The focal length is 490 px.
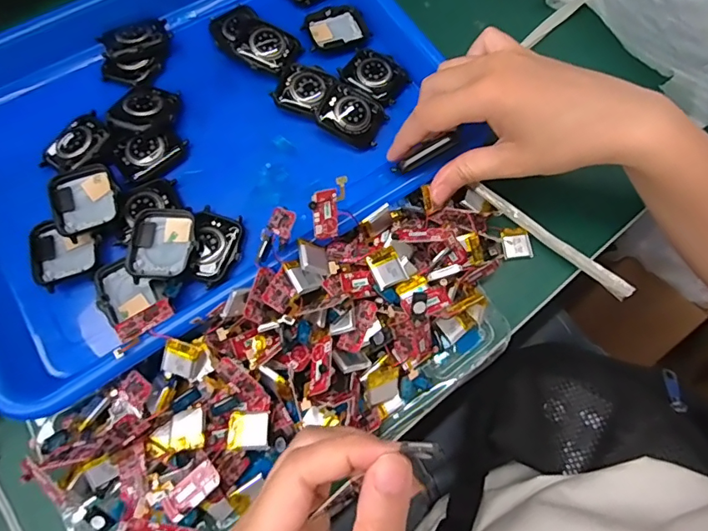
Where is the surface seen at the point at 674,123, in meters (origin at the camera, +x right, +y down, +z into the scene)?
(0.171, -0.076, 0.247)

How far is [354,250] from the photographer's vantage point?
11.48 inches

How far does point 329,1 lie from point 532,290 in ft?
0.864

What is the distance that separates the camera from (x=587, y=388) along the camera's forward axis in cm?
39.8

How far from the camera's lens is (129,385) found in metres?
0.284

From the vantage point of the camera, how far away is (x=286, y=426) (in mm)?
296

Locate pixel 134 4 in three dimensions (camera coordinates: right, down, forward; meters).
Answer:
(-0.163, -0.195, 0.355)

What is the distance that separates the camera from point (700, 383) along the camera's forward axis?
29.38 inches

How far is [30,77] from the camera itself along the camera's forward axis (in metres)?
0.358

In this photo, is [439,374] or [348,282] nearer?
[348,282]

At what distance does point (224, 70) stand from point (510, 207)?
22.2 cm

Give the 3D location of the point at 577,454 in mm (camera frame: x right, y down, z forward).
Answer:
(172, 142, 391)

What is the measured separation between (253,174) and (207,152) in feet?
0.115

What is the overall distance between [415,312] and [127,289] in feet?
0.572

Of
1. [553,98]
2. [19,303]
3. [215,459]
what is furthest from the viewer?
[19,303]

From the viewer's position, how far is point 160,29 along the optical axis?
349 millimetres

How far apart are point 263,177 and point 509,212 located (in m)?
0.165

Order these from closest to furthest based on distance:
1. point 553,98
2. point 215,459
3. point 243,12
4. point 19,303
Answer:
point 553,98 < point 215,459 < point 19,303 < point 243,12

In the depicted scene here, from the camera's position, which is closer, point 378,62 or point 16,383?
point 16,383

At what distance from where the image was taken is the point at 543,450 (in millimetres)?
403

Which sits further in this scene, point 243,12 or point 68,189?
point 243,12

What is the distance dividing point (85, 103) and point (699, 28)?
44.5cm

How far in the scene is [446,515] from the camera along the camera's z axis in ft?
1.384
